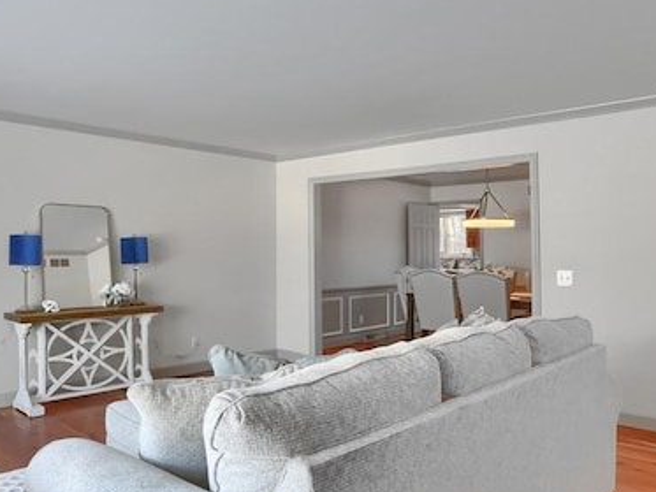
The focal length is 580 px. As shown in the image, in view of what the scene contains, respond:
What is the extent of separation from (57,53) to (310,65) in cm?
142

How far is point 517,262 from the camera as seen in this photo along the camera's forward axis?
8.51m

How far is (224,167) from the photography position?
6159 millimetres

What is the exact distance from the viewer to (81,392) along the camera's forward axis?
486 cm

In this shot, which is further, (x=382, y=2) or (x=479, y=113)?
(x=479, y=113)

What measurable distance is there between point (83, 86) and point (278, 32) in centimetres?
166

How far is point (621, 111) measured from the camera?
4.30 metres

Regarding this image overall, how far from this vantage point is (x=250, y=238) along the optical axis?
6436 millimetres

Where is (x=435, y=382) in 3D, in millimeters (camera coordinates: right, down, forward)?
(324, 413, 1772)

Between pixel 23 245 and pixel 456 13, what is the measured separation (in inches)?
141

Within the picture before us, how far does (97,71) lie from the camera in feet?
11.4

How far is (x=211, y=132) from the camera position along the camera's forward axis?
17.4 feet

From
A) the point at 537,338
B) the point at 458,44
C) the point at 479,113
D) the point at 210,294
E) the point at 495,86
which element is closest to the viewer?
the point at 537,338

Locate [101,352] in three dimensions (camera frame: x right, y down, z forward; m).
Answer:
(-2.03, 0.95, 5.13)

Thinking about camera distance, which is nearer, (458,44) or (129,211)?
(458,44)

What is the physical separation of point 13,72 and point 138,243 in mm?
1968

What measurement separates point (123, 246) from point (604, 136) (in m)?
4.05

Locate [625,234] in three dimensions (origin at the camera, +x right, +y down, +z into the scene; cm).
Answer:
(216, -9, 429)

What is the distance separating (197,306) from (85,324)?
4.11 ft

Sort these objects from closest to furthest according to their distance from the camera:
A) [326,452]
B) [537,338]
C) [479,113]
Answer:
1. [326,452]
2. [537,338]
3. [479,113]

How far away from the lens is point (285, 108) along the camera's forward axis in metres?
4.42

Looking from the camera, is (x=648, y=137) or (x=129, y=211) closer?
(x=648, y=137)

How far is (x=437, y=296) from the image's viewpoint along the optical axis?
6.02m
